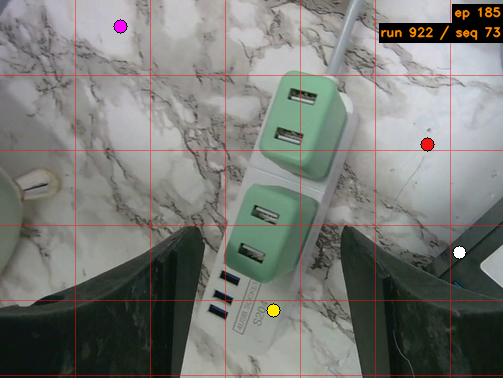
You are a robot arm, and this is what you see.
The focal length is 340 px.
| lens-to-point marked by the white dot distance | 6.2 in. |
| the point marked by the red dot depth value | 7.7 in. |
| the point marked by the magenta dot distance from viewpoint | 11.1 in. |
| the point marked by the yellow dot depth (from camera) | 7.5 in. |
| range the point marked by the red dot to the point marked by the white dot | 2.7 in. |
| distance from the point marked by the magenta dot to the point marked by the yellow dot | 9.7 in. |
